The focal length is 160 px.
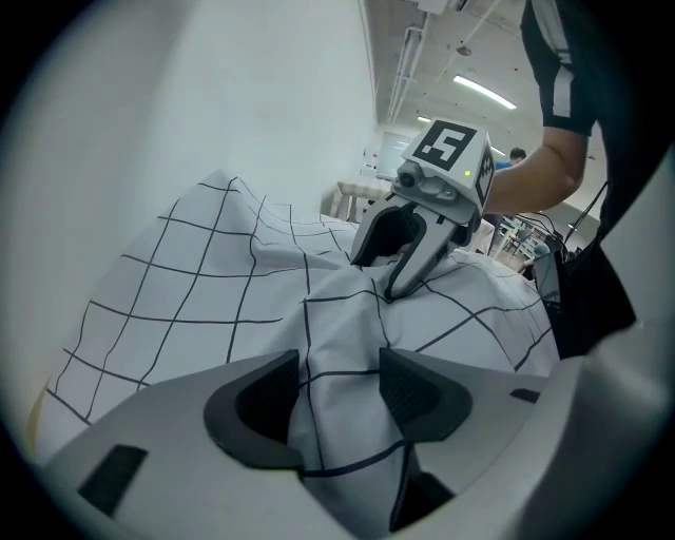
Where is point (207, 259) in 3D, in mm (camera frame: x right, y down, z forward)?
(-172, -15, 177)

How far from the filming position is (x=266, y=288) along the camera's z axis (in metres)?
0.167

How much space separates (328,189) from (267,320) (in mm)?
991

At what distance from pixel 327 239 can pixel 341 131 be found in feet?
3.546

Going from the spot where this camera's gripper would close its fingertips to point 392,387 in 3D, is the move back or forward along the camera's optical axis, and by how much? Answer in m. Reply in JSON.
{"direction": "back", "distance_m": 0.041}

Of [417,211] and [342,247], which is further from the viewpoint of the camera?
[342,247]

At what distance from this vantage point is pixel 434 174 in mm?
128

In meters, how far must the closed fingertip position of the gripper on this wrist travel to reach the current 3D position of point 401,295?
0.073

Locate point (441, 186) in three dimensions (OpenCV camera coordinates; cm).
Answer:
(10.0, -8.2, 12.7)

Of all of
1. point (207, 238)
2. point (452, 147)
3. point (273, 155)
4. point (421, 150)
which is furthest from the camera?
point (273, 155)

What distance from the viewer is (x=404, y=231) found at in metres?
0.198

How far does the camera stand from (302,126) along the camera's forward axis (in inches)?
17.83

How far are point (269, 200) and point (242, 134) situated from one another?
0.164 meters

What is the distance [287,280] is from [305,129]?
0.630m

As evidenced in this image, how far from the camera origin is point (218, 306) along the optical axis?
14.0 cm

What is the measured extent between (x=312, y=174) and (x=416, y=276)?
0.724m

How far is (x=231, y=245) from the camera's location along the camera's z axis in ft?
0.637

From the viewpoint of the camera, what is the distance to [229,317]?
0.133 metres

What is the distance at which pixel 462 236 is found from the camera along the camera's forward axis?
146mm

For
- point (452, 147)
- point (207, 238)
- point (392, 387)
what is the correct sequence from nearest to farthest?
point (392, 387), point (452, 147), point (207, 238)

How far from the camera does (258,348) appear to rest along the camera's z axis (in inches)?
4.30

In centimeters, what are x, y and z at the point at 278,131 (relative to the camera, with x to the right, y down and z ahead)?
(-16.6, -40.1, 35.6)

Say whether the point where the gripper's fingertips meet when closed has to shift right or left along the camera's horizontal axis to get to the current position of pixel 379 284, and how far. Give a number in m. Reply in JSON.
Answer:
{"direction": "right", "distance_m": 0.033}

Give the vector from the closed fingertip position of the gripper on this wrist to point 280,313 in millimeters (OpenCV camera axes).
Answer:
(-62, -13, 34)

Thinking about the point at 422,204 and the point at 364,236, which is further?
the point at 364,236

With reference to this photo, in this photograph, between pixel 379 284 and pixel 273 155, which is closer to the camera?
pixel 379 284

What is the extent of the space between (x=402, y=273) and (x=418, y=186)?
0.092 metres
